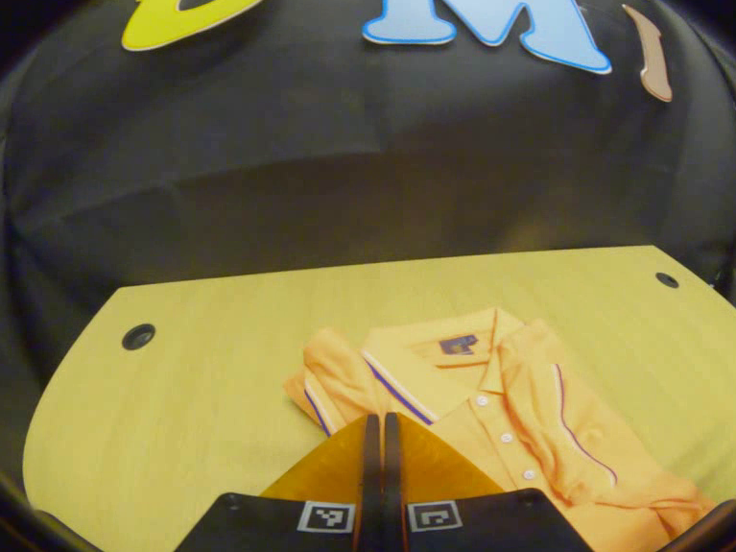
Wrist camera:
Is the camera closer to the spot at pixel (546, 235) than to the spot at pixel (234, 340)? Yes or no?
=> no
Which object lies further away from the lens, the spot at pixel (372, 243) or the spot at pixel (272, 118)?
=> the spot at pixel (372, 243)
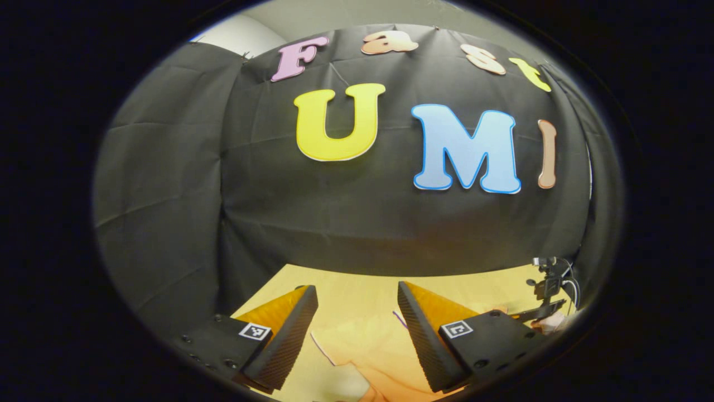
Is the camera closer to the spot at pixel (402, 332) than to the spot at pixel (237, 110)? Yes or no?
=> yes
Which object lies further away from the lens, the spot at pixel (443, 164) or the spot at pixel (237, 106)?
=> the spot at pixel (237, 106)
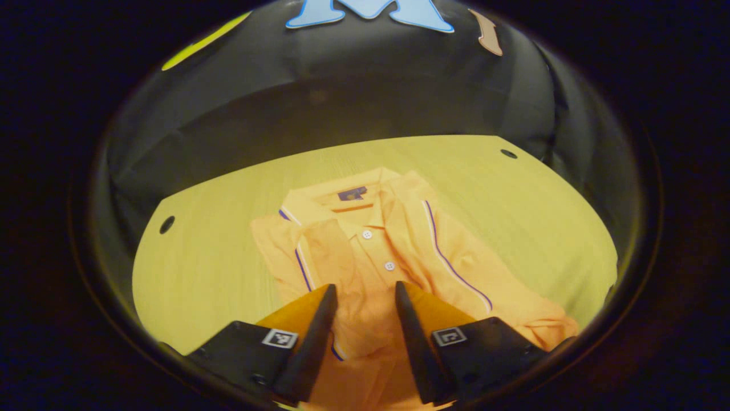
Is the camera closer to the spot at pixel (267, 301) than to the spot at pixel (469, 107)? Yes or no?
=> yes
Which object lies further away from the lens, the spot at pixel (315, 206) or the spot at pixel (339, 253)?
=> the spot at pixel (315, 206)
